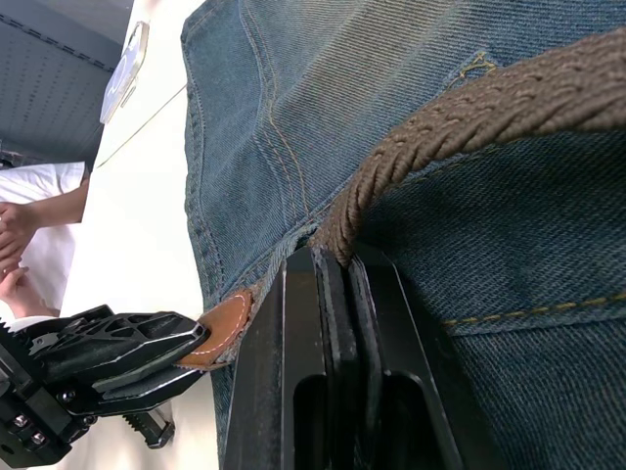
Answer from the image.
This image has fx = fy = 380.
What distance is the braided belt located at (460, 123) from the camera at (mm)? ~73 millimetres
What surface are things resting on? A white tabletop
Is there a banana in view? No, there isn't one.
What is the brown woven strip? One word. Belt
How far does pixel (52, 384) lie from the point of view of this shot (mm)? ~153 millimetres
